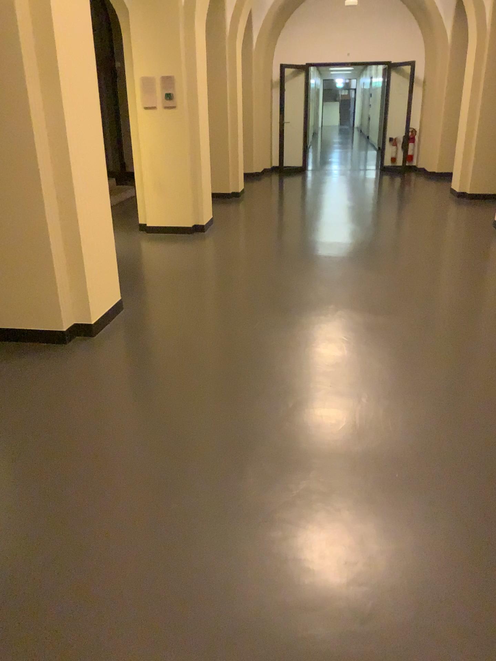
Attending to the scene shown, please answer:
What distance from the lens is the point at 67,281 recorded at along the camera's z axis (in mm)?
3457

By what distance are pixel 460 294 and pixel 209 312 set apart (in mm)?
1963

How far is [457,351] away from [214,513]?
198 centimetres

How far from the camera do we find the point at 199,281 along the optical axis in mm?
4645

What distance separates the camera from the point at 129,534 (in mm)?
1927

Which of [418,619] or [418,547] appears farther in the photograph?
[418,547]

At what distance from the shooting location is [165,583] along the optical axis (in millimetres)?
1730

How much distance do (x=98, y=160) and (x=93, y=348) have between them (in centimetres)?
124

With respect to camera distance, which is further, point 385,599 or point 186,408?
point 186,408

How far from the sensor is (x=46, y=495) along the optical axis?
2123mm

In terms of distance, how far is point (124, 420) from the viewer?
2.62 m

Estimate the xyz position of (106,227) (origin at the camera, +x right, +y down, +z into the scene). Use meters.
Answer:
(-0.96, -0.66, 3.74)

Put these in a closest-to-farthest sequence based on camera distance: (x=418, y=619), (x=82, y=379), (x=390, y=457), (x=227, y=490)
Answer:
(x=418, y=619) → (x=227, y=490) → (x=390, y=457) → (x=82, y=379)

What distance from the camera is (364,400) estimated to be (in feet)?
9.15

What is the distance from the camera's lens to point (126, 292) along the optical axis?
4.43 m

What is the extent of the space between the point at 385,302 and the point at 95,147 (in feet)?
7.66

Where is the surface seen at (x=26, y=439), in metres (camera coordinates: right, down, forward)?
(-1.01, 0.53, 2.49)

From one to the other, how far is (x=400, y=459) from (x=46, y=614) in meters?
1.46

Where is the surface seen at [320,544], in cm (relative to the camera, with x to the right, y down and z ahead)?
(25, 76, 187)

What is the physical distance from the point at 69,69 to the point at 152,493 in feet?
8.08

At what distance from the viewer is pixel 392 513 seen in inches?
79.2

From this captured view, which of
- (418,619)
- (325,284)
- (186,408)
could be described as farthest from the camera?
(325,284)

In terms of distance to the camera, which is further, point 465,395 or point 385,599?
point 465,395
